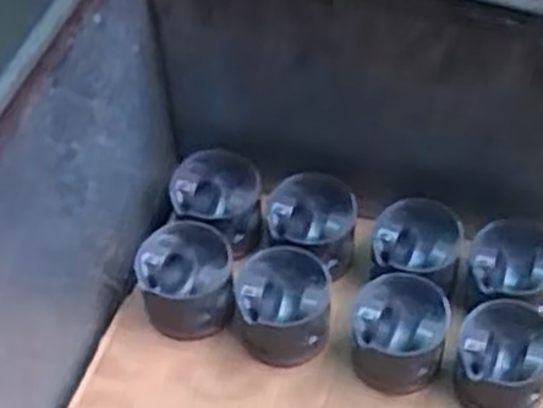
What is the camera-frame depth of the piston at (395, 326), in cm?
84.2
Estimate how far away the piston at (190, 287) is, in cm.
86.9
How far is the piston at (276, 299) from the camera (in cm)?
86.0
